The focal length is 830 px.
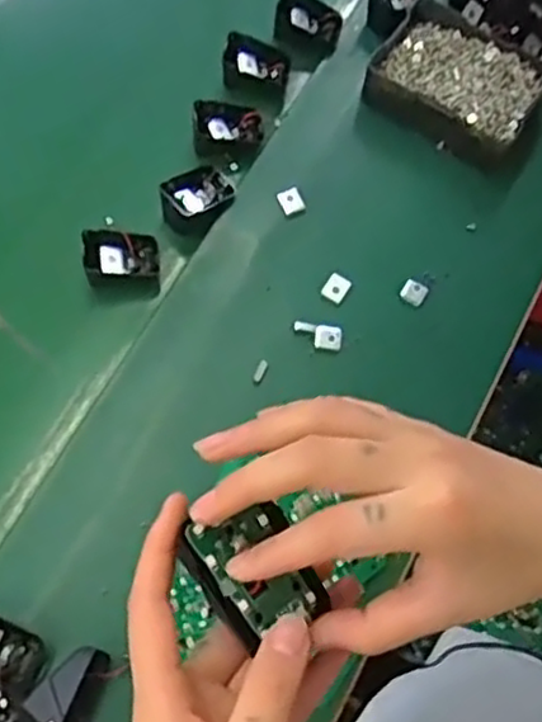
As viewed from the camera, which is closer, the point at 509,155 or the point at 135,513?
the point at 135,513

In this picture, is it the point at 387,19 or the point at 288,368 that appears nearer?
the point at 288,368

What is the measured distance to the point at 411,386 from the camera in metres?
0.766

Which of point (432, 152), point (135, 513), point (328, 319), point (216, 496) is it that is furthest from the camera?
point (432, 152)

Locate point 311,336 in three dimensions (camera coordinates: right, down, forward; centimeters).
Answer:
(3.7, -2.1, 75.4)

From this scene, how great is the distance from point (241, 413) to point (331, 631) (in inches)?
15.96

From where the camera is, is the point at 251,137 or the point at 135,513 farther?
the point at 251,137

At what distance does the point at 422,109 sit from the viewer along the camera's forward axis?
33.30 inches

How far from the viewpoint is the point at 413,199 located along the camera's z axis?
2.672ft

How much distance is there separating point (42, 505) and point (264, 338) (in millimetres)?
241

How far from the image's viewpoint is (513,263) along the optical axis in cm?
77.8

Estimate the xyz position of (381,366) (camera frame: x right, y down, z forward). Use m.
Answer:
(0.101, 0.005, 0.765)

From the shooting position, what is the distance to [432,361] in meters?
0.772

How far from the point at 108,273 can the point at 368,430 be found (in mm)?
486

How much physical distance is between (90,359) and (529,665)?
1.437 ft

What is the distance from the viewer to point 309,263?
2.559 ft

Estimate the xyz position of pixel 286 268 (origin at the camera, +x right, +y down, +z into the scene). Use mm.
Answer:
(14, -86, 779)

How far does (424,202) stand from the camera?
0.815 m

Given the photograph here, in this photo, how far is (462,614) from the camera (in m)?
0.319

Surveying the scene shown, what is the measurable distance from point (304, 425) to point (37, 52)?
30.11 inches

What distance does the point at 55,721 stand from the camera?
57.4 cm

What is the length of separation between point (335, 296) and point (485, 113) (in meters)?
0.244

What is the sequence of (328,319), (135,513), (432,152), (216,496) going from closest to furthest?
(216,496) < (135,513) < (328,319) < (432,152)
